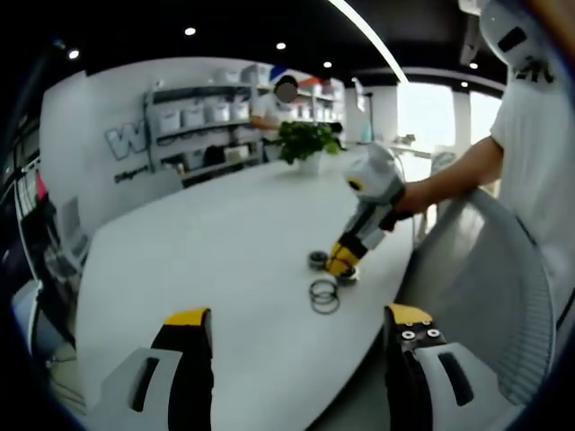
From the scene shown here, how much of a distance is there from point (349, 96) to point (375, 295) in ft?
18.693

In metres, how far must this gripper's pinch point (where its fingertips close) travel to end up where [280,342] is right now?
0.143

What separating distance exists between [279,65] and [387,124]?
3.198 m

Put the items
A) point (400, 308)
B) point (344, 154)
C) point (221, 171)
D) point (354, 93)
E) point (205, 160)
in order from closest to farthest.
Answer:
point (400, 308)
point (344, 154)
point (205, 160)
point (221, 171)
point (354, 93)

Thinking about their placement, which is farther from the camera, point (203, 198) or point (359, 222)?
point (203, 198)

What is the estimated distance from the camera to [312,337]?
0.218 meters

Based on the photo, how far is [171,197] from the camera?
0.903 metres

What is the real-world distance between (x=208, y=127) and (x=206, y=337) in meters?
2.686

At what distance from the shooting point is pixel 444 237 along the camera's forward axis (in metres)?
0.280

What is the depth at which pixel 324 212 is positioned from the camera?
56.4 cm

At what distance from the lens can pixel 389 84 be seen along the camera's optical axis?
147.61 inches

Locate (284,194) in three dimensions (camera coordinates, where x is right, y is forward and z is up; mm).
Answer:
(-36, 743, 100)

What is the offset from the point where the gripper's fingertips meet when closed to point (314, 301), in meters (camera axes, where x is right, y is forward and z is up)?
(0.030, 0.159, -0.067)

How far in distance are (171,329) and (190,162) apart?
246.8cm

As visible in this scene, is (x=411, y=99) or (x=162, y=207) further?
(x=411, y=99)

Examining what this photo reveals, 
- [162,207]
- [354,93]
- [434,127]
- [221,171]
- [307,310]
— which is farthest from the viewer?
[354,93]

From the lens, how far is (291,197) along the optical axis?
0.703 m

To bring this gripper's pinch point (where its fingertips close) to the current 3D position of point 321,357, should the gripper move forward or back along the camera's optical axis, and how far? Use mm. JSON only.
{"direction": "forward", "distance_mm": 73}

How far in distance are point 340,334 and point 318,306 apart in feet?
0.195

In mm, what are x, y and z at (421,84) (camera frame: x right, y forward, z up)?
(3306, 3133, 3485)

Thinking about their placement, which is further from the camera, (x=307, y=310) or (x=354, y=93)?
(x=354, y=93)

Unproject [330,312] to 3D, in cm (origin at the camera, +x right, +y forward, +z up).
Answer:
(5.3, 25.2, -13.6)

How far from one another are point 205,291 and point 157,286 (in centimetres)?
12.4

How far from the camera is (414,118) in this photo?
369.6cm

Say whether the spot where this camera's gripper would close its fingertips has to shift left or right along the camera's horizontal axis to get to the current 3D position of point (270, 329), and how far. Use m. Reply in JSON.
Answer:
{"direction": "left", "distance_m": 0.035}

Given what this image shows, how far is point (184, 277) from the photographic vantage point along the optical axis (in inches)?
13.20

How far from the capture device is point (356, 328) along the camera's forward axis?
22.1cm
